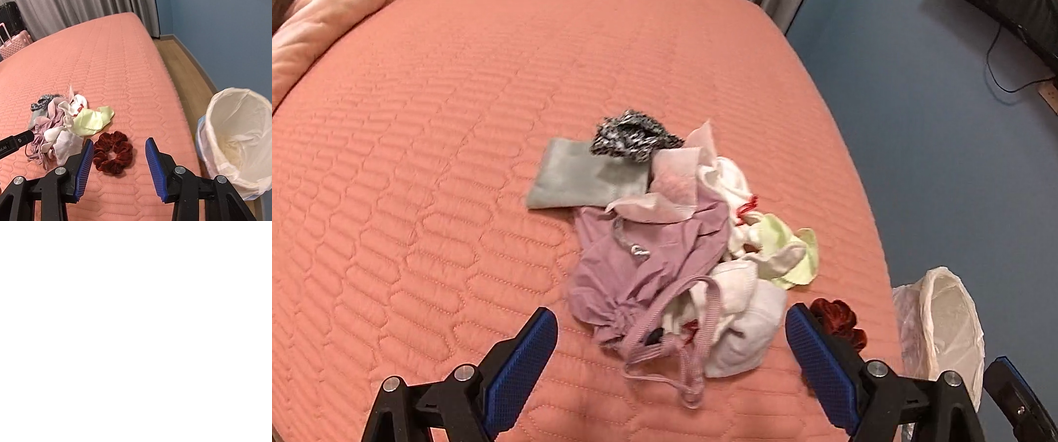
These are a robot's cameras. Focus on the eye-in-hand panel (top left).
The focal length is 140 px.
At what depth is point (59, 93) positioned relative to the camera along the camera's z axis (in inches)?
16.26

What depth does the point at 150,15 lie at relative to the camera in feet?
4.574

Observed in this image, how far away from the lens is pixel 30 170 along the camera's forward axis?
0.251 meters

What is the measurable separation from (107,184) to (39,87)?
450 mm

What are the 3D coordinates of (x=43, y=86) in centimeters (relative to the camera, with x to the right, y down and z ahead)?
(-34.6, -8.8, 46.0)

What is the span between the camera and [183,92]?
3.376ft

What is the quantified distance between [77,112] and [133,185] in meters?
0.210

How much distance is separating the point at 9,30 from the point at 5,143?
6.091 feet

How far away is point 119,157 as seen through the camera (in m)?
0.237

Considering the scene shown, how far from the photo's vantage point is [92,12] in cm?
128.3

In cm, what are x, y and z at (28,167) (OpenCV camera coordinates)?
(-25.2, 14.1, 25.7)

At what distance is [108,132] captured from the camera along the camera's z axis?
29.6cm

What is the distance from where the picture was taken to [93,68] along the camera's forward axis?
473mm

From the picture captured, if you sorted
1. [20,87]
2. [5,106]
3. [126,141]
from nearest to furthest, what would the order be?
[126,141]
[5,106]
[20,87]

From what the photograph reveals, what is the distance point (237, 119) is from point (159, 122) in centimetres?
25.9

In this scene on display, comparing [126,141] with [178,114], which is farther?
[178,114]

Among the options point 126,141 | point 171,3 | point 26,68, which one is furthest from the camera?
point 171,3

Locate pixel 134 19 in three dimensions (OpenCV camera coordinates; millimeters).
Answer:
(2, -592, 817)

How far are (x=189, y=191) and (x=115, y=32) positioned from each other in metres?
0.776

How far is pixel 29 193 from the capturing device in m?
0.056

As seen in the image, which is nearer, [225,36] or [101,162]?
[101,162]

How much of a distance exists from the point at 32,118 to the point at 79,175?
356mm

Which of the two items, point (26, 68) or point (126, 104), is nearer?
point (126, 104)
